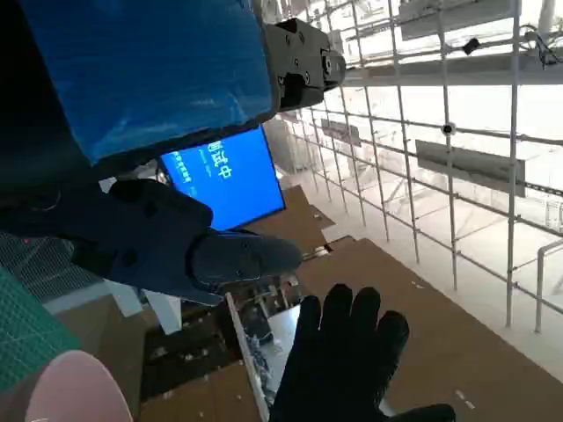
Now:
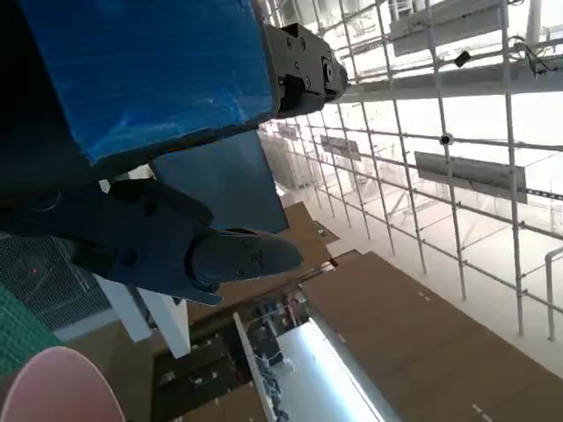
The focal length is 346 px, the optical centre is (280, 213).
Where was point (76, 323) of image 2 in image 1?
[67, 295]
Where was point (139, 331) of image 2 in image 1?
[131, 307]
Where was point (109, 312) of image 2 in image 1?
[100, 286]
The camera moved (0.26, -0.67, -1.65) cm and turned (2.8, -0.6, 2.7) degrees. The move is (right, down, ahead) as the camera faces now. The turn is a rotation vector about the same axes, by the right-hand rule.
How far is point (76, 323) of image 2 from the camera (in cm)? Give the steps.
Same point in image 1: (67, 295)
Lens distortion: small
With the camera's turn undone = (67, 295) rotated by (-2.8, 0.6, -2.7) degrees = (74, 322)
Shift in x = 74 - 76 = -2 px, too small to triangulate
Estimated depth ~ 125.7 cm
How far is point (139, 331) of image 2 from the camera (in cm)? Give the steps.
Same point in image 1: (131, 307)
Lens distortion: small
With the camera's turn undone = (131, 307) rotated by (-2.8, 0.6, -2.7) degrees = (138, 332)
Shift in x = 138 - 139 = -1 px, too small to triangulate
Estimated depth ~ 105.9 cm
